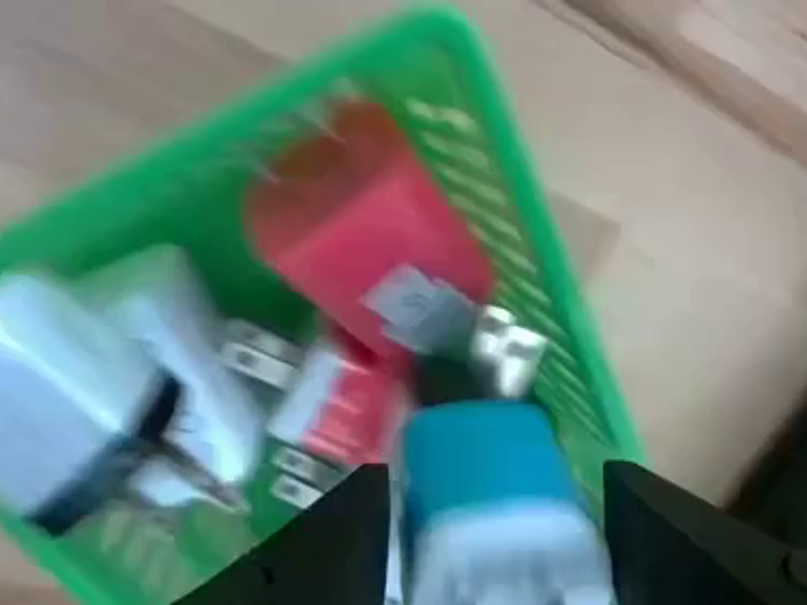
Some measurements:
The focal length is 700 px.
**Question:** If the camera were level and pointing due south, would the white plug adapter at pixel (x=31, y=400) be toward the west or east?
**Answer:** east

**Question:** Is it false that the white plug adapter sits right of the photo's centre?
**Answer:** yes

